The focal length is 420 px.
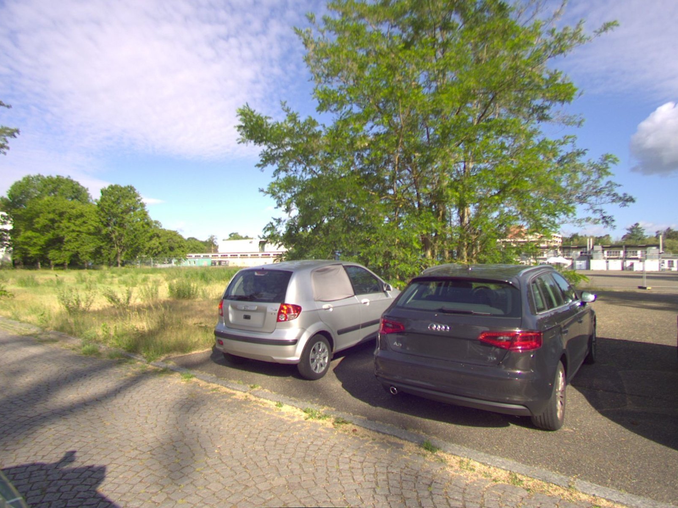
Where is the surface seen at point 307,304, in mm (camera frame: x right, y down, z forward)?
(-393, 610, 5203)

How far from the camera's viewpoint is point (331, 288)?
5.75 metres

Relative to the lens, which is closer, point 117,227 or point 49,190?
point 117,227

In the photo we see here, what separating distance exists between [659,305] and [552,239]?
376 cm

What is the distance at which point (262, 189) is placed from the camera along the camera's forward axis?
12438mm

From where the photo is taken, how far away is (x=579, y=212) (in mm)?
10904

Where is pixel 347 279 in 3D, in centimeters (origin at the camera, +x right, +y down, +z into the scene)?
(11, 36, 611)

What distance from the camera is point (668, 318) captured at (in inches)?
381

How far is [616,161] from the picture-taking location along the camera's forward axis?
33.4 feet

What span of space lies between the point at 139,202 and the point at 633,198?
57752 millimetres

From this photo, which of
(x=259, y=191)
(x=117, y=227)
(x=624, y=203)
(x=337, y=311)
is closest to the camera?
(x=337, y=311)

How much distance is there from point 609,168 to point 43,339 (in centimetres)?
1328

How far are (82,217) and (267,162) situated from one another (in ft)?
208

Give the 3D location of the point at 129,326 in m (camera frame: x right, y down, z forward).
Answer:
(-4.39, 1.48, 8.63)

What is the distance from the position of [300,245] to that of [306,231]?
0.47m

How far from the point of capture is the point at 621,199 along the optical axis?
1285 cm

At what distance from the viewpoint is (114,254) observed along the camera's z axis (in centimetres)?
5308

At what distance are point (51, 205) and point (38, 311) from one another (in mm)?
64815

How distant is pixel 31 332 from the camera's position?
9.23 meters

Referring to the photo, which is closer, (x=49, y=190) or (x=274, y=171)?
(x=274, y=171)

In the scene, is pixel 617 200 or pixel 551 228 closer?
pixel 551 228

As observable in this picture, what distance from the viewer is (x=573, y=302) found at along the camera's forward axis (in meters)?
4.78

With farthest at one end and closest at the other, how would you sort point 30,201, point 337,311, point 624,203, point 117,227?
1. point 30,201
2. point 117,227
3. point 624,203
4. point 337,311
